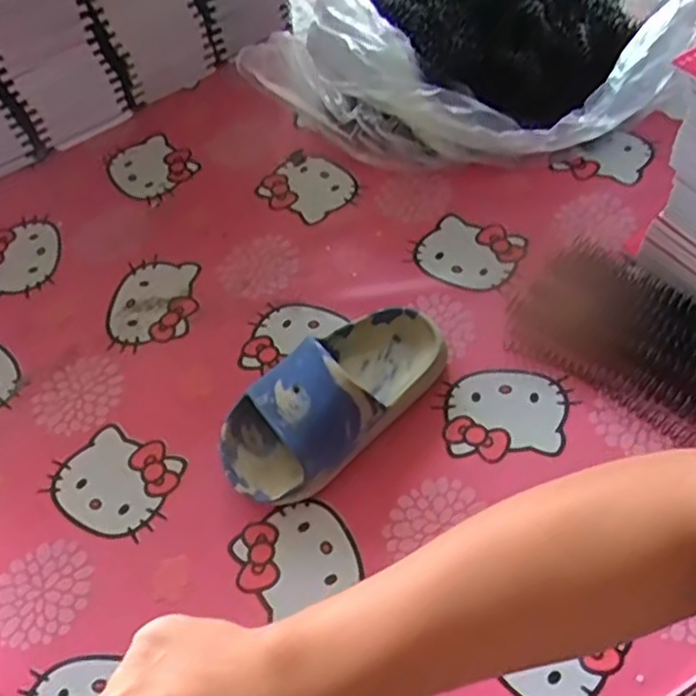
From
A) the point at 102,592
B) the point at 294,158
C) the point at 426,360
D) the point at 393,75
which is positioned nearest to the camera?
the point at 102,592

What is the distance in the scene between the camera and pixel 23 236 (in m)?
0.620

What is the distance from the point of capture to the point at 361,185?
0.618m

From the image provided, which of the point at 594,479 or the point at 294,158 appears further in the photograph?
the point at 294,158

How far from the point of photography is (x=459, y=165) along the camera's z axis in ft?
1.972

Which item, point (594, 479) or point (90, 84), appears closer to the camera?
point (594, 479)

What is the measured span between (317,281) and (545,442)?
218 mm

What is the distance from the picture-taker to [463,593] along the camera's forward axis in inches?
11.41

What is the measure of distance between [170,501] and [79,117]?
40.6cm

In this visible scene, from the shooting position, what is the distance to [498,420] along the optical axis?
480 millimetres

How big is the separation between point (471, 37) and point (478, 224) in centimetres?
16.0

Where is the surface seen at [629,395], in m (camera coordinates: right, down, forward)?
(0.194, 0.033, 0.479)

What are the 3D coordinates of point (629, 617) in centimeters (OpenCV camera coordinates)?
(11.6, 11.1, 28.6)

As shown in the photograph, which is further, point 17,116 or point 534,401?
point 17,116

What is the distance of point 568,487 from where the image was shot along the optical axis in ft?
0.993

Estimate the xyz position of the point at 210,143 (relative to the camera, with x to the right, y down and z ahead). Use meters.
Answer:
(-0.132, -0.196, 0.669)

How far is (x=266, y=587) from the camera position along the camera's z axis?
1.415 feet

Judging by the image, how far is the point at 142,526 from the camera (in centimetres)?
46.1

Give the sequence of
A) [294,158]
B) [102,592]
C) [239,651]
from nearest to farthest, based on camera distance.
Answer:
[239,651] < [102,592] < [294,158]

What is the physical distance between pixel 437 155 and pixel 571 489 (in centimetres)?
38.2

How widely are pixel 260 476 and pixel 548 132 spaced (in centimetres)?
35.7

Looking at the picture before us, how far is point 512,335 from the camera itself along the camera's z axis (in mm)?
516

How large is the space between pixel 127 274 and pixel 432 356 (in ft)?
0.892
